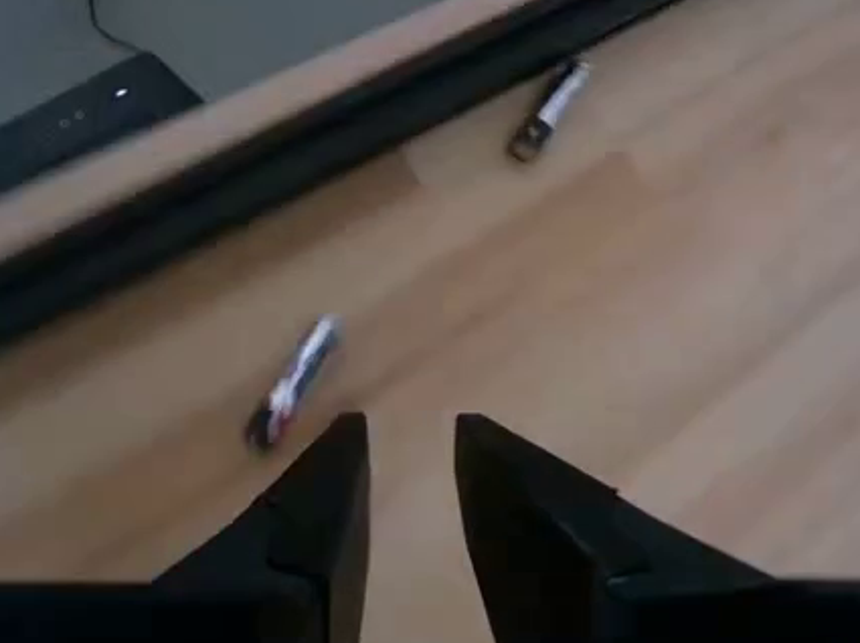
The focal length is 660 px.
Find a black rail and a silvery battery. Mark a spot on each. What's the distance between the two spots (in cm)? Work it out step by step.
Black rail: pixel (207, 182), depth ≈ 18.7 cm
Silvery battery: pixel (290, 385), depth ≈ 19.8 cm
Gap across the image ≈ 6.3 cm
Depth gap = 19.8 - 18.7 = 1.1 cm
Total distance = √(gap across the image² + depth gap²) = √(6.3² + 1.1²) = 6.4 cm
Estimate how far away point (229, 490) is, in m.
0.191
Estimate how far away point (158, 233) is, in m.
0.186
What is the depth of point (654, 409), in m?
0.220
